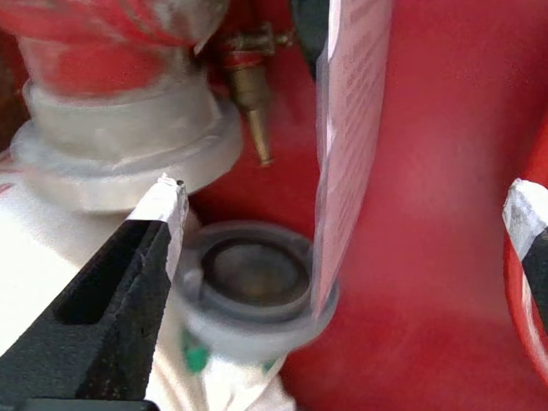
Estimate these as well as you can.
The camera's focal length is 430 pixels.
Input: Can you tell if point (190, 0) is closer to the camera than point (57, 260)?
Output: yes
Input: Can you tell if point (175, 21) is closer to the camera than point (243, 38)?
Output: yes
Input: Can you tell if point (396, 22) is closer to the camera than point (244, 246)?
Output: yes
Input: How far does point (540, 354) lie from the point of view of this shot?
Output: about 22.4 cm
